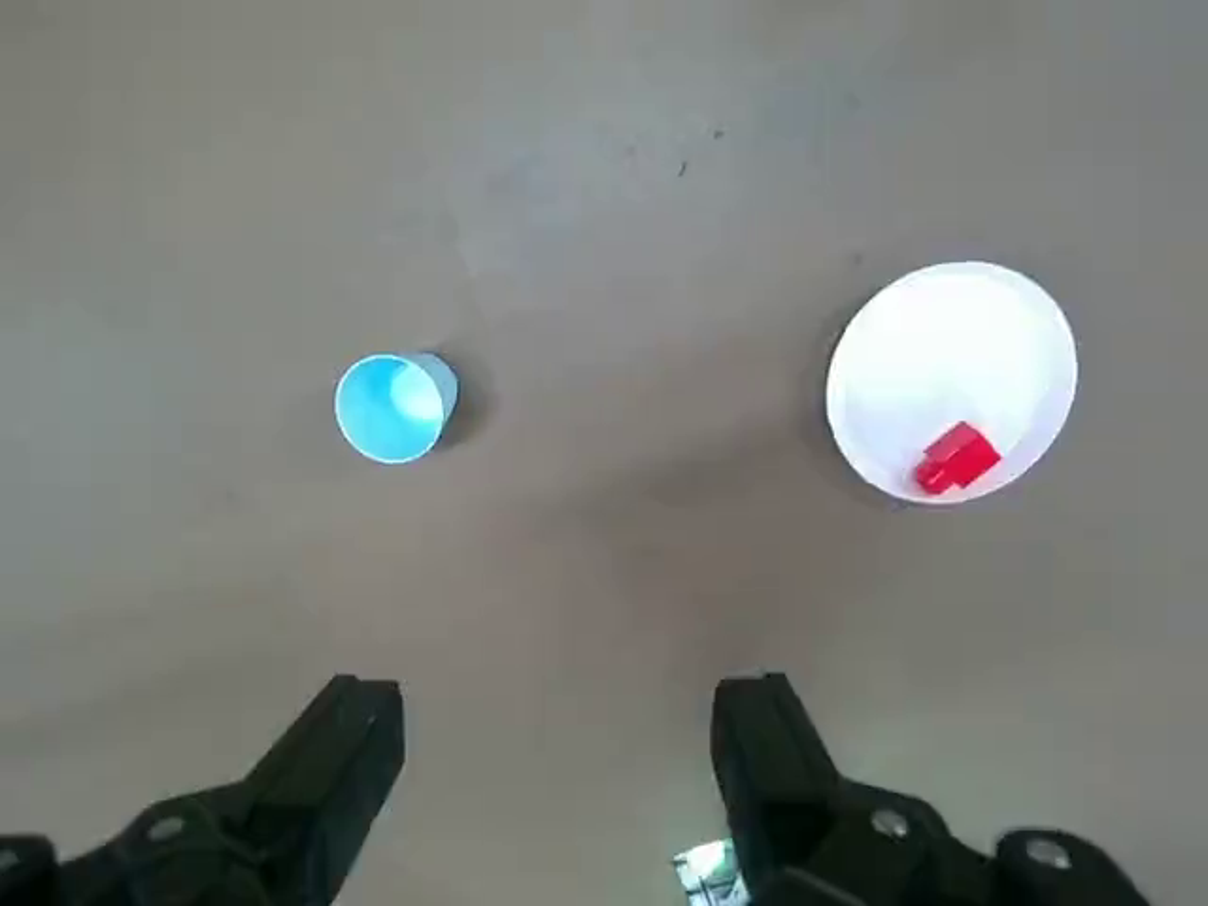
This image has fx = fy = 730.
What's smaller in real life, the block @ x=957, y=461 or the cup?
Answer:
block
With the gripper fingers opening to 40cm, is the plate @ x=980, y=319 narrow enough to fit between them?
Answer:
yes
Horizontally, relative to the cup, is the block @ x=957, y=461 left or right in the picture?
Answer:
right
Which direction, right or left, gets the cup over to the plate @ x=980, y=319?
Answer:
right
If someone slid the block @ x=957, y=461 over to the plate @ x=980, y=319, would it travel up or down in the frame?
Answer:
up
